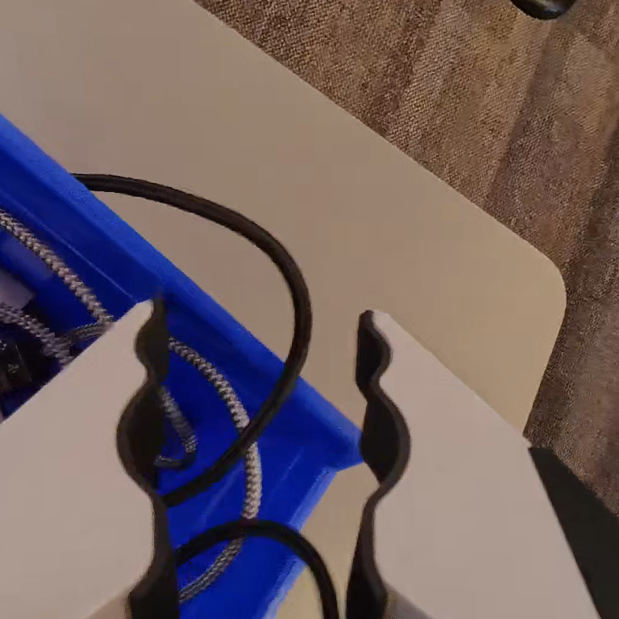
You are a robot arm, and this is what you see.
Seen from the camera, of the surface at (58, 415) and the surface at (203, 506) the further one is the surface at (203, 506).
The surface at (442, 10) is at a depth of 1277 millimeters.
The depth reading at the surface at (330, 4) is 1163 millimeters.
